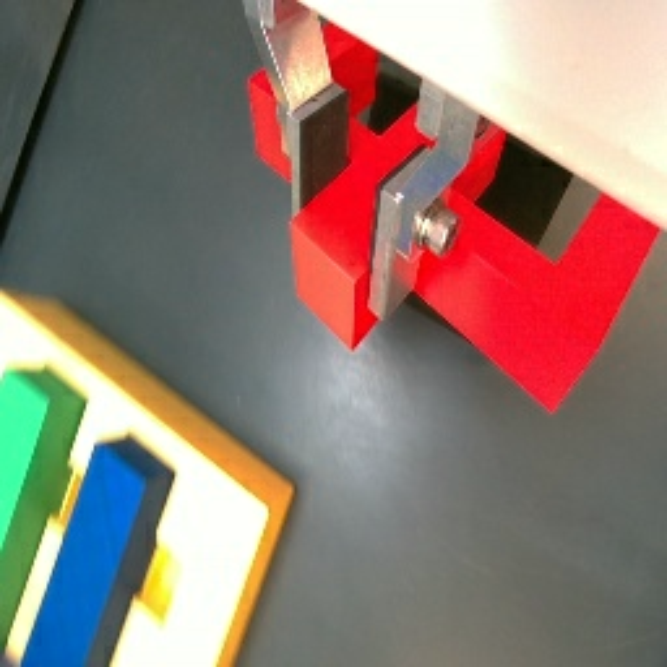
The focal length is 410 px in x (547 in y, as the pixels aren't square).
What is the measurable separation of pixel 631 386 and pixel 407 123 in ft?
0.60

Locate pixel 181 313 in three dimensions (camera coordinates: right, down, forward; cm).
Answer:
(-11.0, -1.3, 31.1)

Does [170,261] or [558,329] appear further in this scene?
[170,261]

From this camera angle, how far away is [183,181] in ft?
1.04

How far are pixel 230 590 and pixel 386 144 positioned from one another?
199mm

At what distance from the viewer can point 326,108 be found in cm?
14.5

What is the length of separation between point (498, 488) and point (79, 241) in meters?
0.35

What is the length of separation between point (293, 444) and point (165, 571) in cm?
10.5

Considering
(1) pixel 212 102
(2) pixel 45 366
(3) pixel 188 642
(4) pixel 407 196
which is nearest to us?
(4) pixel 407 196

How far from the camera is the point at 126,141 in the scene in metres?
0.33

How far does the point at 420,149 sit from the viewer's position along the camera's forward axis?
0.430 ft

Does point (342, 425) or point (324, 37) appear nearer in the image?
point (324, 37)

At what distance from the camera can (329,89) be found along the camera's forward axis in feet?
0.48

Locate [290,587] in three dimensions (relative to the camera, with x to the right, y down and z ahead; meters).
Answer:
(-0.024, 0.130, 0.281)

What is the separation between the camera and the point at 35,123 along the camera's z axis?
0.35m

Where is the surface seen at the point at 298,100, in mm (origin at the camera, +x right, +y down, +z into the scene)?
(-9, -61, 140)

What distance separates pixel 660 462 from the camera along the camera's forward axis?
23.5 centimetres

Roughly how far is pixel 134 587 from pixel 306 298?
0.18m

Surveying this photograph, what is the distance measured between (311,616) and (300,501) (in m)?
0.06

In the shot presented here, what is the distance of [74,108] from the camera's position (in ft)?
1.12

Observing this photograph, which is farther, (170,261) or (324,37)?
(170,261)

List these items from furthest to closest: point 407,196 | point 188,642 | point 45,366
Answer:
point 45,366
point 188,642
point 407,196

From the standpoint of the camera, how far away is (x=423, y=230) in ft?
0.42
